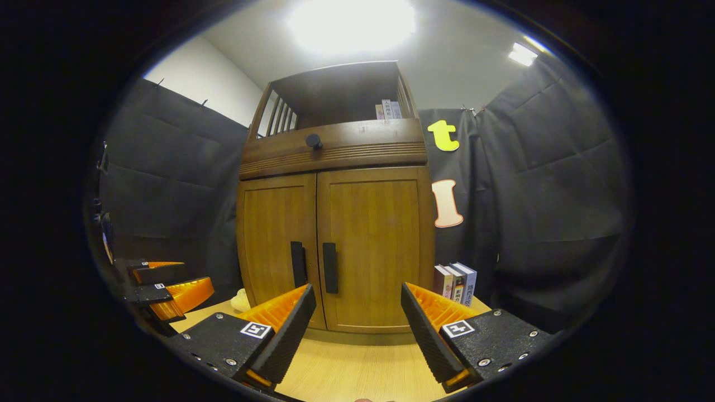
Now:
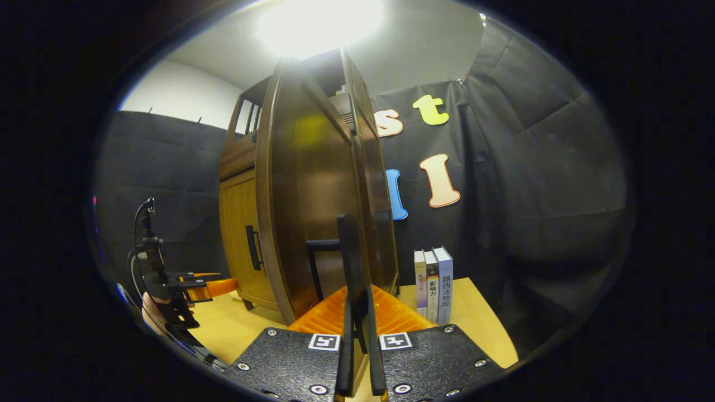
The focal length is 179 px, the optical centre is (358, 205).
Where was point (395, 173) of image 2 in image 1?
hidden
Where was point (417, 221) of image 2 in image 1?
hidden
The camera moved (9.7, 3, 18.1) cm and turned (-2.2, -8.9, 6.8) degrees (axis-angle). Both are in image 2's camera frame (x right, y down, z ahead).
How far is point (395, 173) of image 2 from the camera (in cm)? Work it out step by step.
In image 1: hidden, so can't triangulate
Depth ≈ 84.3 cm
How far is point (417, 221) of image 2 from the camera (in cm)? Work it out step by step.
In image 1: hidden, so can't triangulate
Depth ≈ 78.1 cm
